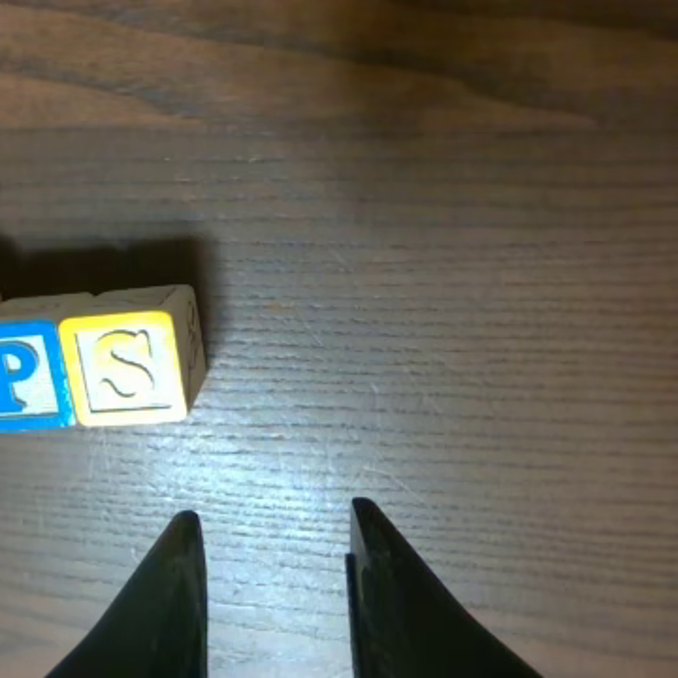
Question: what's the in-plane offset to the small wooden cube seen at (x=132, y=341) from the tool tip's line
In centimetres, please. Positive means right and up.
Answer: (-3.1, 0.7)

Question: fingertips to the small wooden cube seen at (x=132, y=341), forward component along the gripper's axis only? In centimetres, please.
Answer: 6.6

